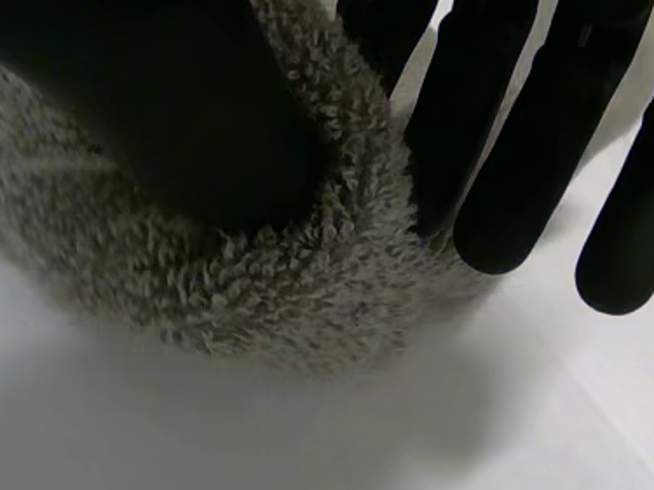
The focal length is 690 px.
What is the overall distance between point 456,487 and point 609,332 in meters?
0.111

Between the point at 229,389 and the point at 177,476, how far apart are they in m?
0.021

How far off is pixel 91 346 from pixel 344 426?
51mm

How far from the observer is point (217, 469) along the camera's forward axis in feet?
0.391

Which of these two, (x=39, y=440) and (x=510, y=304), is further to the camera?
(x=510, y=304)

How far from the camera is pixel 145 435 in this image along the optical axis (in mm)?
118

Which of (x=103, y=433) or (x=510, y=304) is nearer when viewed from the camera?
(x=103, y=433)

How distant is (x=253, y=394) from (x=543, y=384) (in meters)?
0.090

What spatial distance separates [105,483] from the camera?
109 millimetres

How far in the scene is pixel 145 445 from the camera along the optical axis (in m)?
0.116

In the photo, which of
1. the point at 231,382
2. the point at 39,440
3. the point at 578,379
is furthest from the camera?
the point at 578,379

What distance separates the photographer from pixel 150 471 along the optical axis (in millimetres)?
114

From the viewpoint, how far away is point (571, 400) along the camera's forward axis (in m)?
0.186

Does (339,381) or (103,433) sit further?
(339,381)

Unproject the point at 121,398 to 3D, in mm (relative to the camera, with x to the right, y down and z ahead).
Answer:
(-35, 26, 120)

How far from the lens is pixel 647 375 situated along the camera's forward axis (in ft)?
0.714

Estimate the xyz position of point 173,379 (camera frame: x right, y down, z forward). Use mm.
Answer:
(-27, 24, 127)

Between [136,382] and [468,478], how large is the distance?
0.072 metres

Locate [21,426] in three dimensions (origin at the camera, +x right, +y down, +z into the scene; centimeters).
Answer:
(-4.7, 2.8, 11.0)

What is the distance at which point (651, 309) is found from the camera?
254mm

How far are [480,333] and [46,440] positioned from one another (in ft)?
0.378

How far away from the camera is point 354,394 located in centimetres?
14.7

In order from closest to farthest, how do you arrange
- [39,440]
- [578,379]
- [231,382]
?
[39,440]
[231,382]
[578,379]
